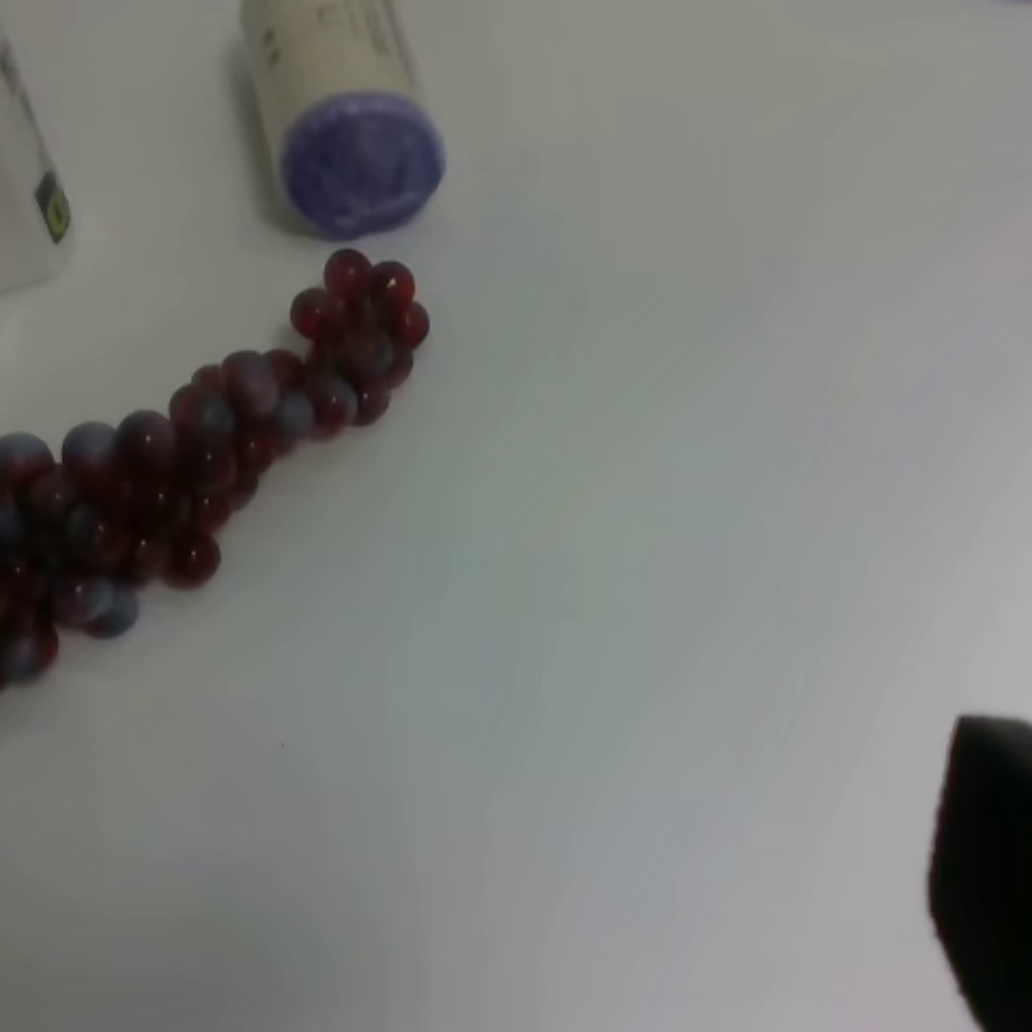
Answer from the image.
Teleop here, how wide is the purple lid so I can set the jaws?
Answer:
~62 mm
